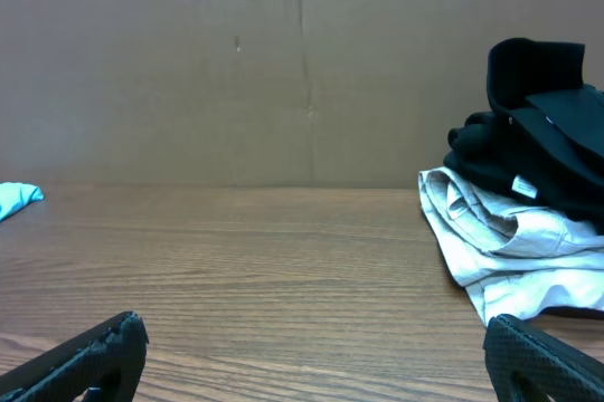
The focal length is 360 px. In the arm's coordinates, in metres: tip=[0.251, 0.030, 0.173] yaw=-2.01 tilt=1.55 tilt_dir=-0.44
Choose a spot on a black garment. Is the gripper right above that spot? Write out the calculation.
Black garment: at (577, 137)
Spot straight below the gripper: below the image
Offset right in the image ≈ 0.222 m
Offset up in the image ≈ 0.231 m
Image right, in the arm's axes = (cos(yaw), sin(yaw)) = (cos(-2.01), sin(-2.01)) = (-0.425, -0.905)
Image up, in the arm's axes = (-sin(yaw), cos(yaw)) = (0.905, -0.425)
Move = offset right × image right + offset up × image up = 0.222 × (-0.425, -0.905) + 0.231 × (0.905, -0.425) = (0.115, -0.299) m
New position = tip + move = (0.251, 0.030) + (0.115, -0.299) = (0.366, -0.269) m
Distance to move = √(0.115² + (-0.299)²) = 0.320 m
Lined up (within 0.02 m)? 0.320 ≥ 0.02, so no
